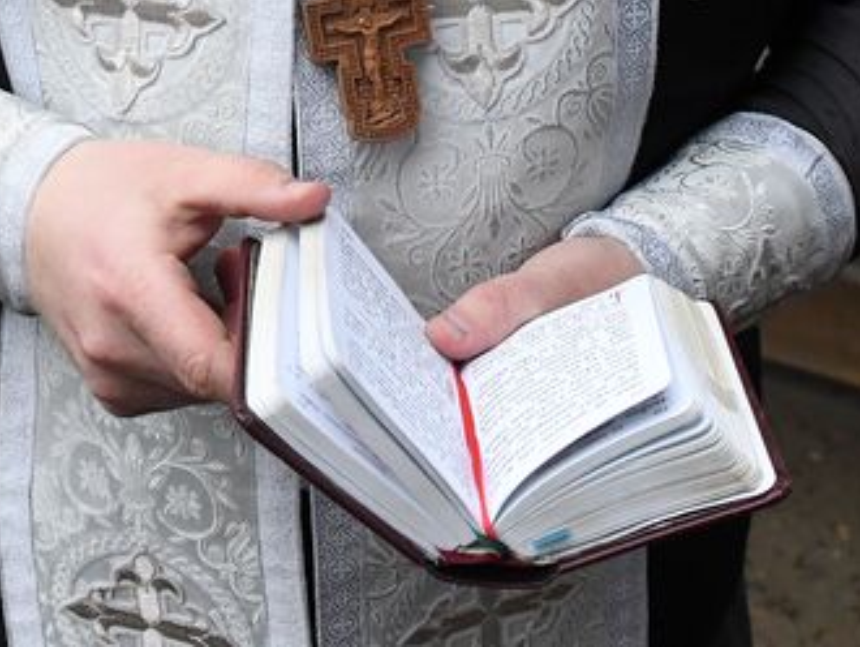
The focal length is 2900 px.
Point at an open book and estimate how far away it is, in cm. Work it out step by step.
Pixel: (501, 416)
Edge pixels: (246, 358), (783, 478)
Size in pixels = sqrt((783 - 246)^2 + (478 - 358)^2) = 550 px
Real size ≈ 20.8 cm
Depth = focal length * real size / size in pixels = 2900 * 20.8 / 550 = 109.7 cm
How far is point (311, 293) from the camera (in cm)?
109.5
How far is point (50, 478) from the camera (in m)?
1.291
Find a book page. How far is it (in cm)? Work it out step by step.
Pixel: (319, 416)
Edge pixels: (261, 243), (426, 551)
Size in pixels = sqrt((426 - 261)^2 + (551 - 243)^2) = 349 px
Real size ≈ 12.9 cm
Depth = focal length * real size / size in pixels = 2900 * 12.9 / 349 = 107.2 cm
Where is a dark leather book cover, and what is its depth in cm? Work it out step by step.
Pixel: (449, 556)
Edge pixels: (235, 395), (767, 504)
Size in pixels = sqrt((767 - 235)^2 + (504 - 395)^2) = 543 px
Real size ≈ 20.5 cm
Depth = focal length * real size / size in pixels = 2900 * 20.5 / 543 = 109.5 cm
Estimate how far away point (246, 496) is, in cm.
125.9
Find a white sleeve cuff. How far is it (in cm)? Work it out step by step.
Pixel: (738, 215)
Edge pixels: (564, 233), (853, 204)
Size in pixels = sqrt((853 - 564)^2 + (233 - 204)^2) = 290 px
Real size ≈ 12.6 cm
Depth = focal length * real size / size in pixels = 2900 * 12.6 / 290 = 126.0 cm
